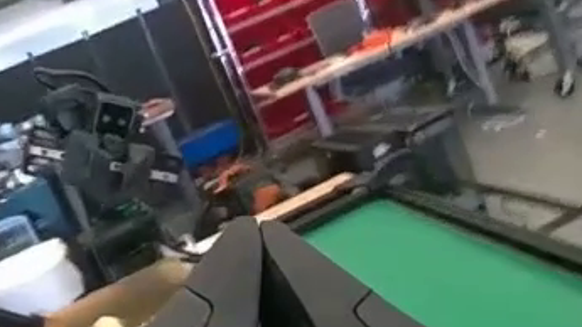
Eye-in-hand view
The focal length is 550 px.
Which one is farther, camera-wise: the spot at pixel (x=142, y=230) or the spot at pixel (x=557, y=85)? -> spot at pixel (x=557, y=85)
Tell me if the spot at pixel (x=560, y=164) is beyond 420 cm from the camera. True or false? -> false
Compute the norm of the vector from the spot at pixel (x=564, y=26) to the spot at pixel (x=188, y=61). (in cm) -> 243
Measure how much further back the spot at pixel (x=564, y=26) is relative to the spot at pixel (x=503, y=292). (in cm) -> 309
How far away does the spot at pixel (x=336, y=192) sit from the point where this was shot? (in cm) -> 88
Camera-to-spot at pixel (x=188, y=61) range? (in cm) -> 385
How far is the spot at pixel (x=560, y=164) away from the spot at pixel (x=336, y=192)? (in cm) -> 221
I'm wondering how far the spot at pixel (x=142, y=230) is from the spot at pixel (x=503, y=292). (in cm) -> 45
